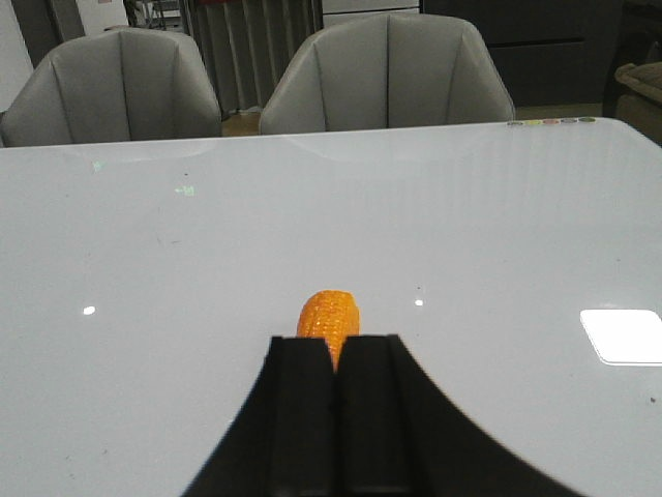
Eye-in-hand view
Please tell me the depth of the corn near [329, 316] as seen from the camera. Measure in millimeters.
351 mm
Check whether the spot at [574, 387] lies at a greater depth than the spot at [462, 30].
nope
depth check: the spot at [569, 418] vs the spot at [125, 166], which is farther
the spot at [125, 166]
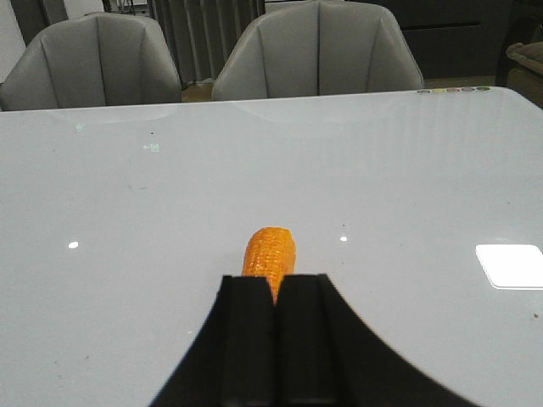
Please tell me the depth of the corn near [270, 253] as seen from the camera. Measure in millimeters.
344 mm
Check whether the spot at [224, 327] lies at a greater depth than the spot at [223, 171].
nope
depth check: the spot at [502, 296] vs the spot at [245, 43], which is farther
the spot at [245, 43]
